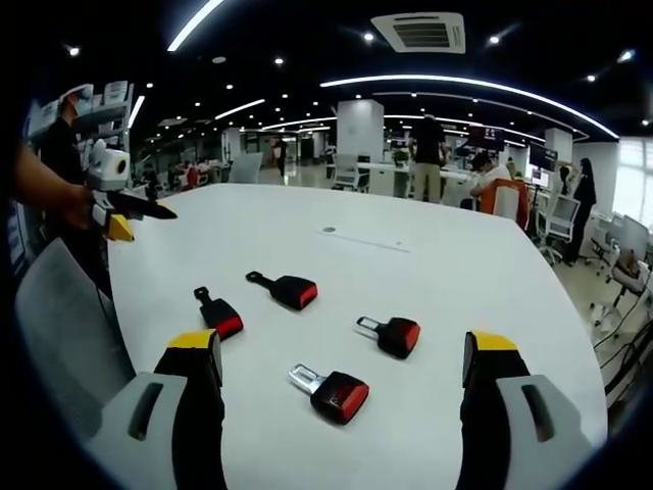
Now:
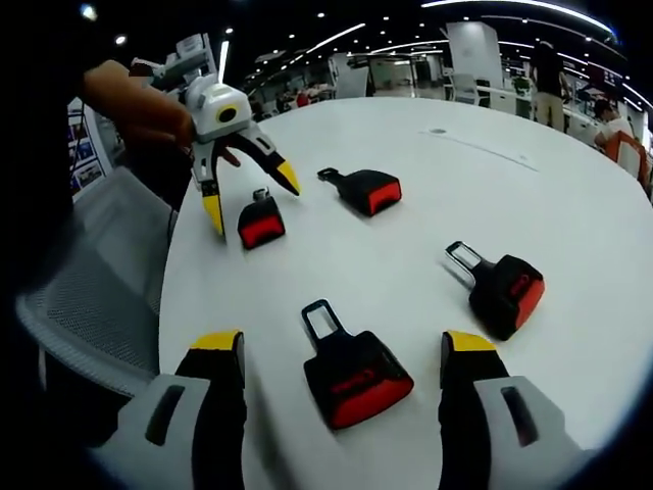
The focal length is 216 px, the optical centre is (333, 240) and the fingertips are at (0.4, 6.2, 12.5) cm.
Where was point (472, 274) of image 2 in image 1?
[375, 332]
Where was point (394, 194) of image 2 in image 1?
[314, 293]
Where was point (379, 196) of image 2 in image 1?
[305, 296]
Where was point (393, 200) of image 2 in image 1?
[313, 297]
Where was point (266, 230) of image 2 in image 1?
[231, 327]
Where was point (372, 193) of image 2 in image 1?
[300, 295]
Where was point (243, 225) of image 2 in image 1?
[212, 325]
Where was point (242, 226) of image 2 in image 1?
[212, 325]
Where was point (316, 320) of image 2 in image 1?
[300, 375]
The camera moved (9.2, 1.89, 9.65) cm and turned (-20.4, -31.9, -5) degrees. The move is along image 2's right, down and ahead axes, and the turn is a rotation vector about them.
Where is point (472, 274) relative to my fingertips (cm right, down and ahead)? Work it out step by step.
Match in image 1: (375, 332)
Lens distortion: too large to triangulate
Depth ~ 13.3 cm
Right of the camera ~ 10.2 cm
Down from the camera ~ 2.5 cm
From the fingertips = (right, down, depth) - fingertips = (10.2, 2.5, 13.3) - (0.4, 6.2, 12.5) = (9.8, -3.7, 0.8) cm
Is that point where the fingertips would close? no
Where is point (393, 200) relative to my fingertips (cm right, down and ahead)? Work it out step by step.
Match in image 1: (313, 297)
Lens distortion: too large to triangulate
Depth ~ 23.0 cm
Right of the camera ~ 6.6 cm
Down from the camera ~ -4.4 cm
From the fingertips = (right, down, depth) - fingertips = (6.6, -4.4, 23.0) - (0.4, 6.2, 12.5) = (6.2, -10.6, 10.5) cm
Is that point where the fingertips would close? no
